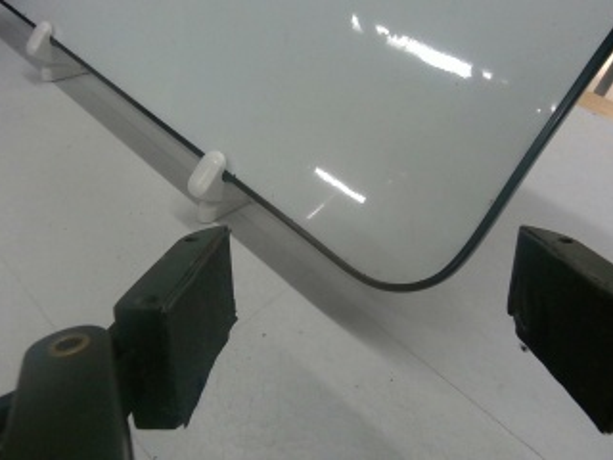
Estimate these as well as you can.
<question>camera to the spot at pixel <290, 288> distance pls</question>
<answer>186 millimeters</answer>
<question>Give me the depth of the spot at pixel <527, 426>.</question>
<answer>152 millimeters</answer>
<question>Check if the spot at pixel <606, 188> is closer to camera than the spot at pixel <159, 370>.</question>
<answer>no</answer>
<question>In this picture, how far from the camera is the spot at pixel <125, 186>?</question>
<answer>221 millimeters</answer>
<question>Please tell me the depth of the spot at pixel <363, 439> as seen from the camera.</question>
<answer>145 millimeters</answer>
